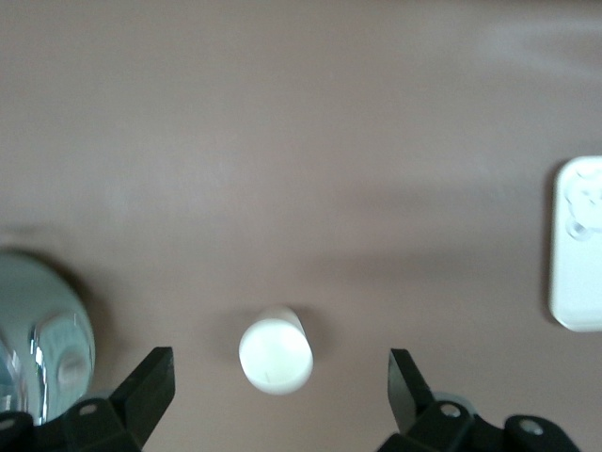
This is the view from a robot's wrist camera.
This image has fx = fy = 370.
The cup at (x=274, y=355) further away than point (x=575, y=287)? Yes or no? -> No.
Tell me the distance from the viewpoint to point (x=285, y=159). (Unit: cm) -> 45.6 cm.
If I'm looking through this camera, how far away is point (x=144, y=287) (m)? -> 0.471 m.
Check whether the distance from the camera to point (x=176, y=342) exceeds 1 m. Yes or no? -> No.
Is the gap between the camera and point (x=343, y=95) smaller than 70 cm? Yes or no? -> Yes.
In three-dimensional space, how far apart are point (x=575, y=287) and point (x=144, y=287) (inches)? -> 22.2 in.
